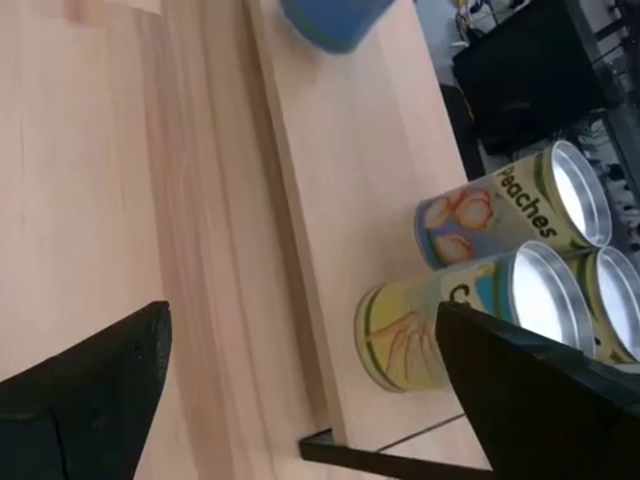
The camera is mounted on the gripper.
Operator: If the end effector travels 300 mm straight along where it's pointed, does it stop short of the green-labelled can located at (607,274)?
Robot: no
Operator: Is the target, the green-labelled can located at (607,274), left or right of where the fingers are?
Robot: right
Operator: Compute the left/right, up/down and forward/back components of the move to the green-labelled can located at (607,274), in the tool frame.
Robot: 182 mm right, 47 mm down, 127 mm forward
